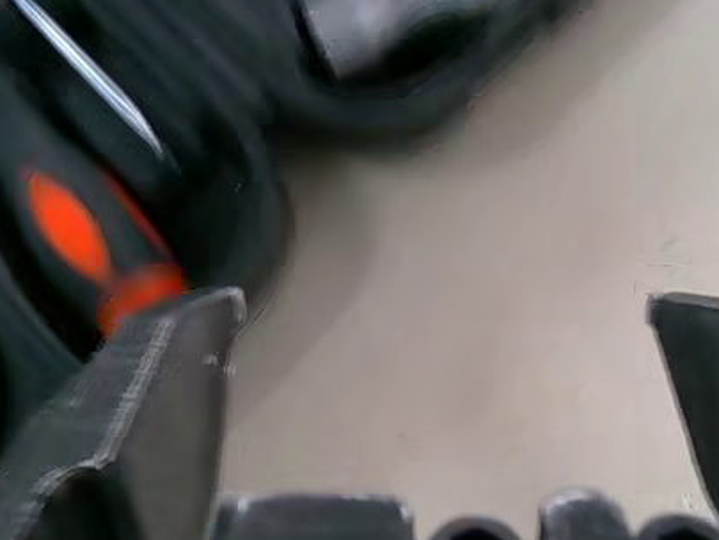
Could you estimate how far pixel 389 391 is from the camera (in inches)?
6.22

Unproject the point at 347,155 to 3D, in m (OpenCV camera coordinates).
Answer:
(-0.003, -0.029, 0.182)

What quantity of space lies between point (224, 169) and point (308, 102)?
0.025 m

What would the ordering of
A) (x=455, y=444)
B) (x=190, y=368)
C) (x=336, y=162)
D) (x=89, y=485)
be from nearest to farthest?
(x=89, y=485)
(x=190, y=368)
(x=455, y=444)
(x=336, y=162)

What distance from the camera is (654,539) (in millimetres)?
52

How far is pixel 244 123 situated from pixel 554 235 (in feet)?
0.254

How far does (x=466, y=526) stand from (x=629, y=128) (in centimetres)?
14.0

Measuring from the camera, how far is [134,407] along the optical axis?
0.213 ft

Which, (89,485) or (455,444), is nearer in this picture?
(89,485)

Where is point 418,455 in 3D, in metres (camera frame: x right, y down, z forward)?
(0.013, 0.041, 0.153)

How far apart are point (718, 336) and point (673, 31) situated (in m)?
0.121

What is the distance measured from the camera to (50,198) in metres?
0.168

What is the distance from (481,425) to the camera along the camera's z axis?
0.153m

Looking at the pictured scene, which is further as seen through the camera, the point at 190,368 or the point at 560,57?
the point at 560,57

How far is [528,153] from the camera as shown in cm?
17.3

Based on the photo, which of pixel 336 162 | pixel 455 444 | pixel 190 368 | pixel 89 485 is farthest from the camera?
pixel 336 162

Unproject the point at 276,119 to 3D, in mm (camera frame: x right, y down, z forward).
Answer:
(-20, -36, 171)

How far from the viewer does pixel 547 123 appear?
0.573ft

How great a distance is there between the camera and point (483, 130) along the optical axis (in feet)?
0.581

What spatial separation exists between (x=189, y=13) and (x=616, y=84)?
111 mm

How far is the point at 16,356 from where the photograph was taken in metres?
0.159

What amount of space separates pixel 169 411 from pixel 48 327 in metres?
0.102

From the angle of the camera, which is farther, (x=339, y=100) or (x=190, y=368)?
(x=339, y=100)
